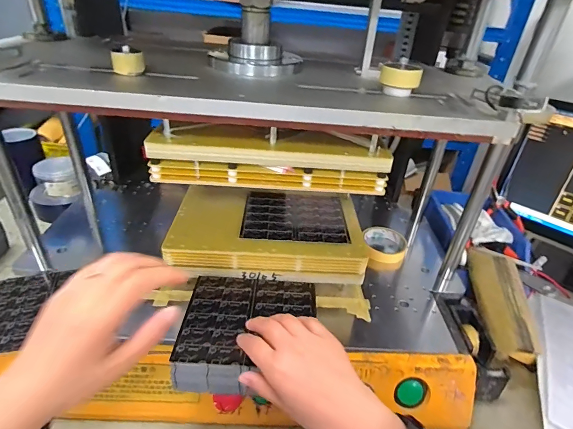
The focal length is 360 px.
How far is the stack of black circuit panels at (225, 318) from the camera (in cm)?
46.4
